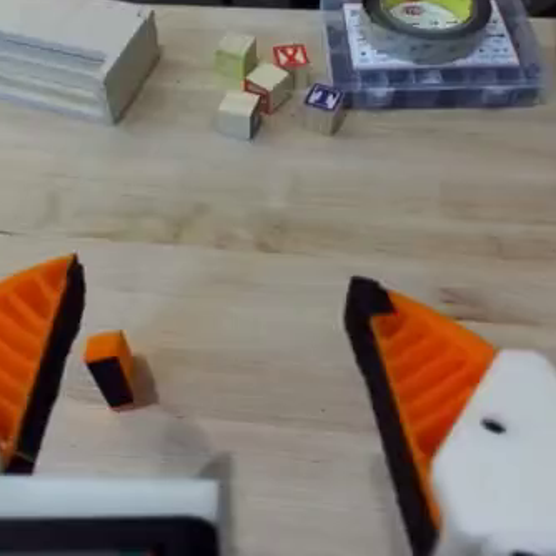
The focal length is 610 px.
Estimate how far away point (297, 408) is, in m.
0.412
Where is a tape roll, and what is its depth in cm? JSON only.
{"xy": [426, 7], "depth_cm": 58.2}
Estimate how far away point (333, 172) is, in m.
0.525
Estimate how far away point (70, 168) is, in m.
0.542
